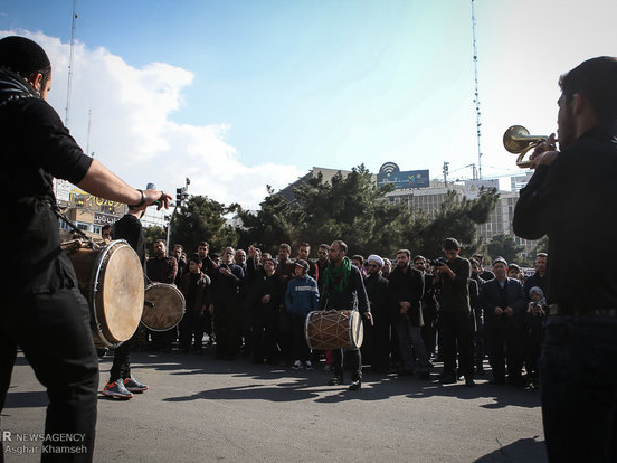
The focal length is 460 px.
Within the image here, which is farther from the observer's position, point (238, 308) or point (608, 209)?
point (238, 308)

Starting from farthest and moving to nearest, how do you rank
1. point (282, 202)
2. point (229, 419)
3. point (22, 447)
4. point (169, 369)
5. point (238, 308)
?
point (282, 202)
point (238, 308)
point (169, 369)
point (229, 419)
point (22, 447)

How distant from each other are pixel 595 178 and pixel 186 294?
10191 millimetres

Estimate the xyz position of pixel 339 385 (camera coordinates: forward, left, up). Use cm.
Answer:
(728, -49, -244)

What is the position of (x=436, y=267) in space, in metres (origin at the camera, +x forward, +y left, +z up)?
(8.48, -2.36, -0.67)

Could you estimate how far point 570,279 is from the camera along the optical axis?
6.26 feet

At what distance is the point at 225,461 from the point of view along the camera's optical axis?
3598 millimetres

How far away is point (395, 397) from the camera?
6518mm

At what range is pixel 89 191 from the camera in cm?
225

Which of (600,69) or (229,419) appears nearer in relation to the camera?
(600,69)

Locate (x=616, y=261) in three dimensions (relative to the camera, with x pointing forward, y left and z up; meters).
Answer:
(1.85, -1.24, -0.12)

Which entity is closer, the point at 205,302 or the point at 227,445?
the point at 227,445

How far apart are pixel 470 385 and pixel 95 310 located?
21.9 feet

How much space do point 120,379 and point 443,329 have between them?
545 cm

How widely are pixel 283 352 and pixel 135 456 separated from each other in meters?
6.43

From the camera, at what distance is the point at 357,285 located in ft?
25.1

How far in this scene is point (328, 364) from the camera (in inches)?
358

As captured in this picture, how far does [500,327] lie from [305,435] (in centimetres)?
526

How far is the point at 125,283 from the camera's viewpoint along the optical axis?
330cm

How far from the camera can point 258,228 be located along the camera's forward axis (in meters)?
28.4

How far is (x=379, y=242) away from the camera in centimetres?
2860

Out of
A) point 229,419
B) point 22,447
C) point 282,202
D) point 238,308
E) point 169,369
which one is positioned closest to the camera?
point 22,447

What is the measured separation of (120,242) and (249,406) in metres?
3.07
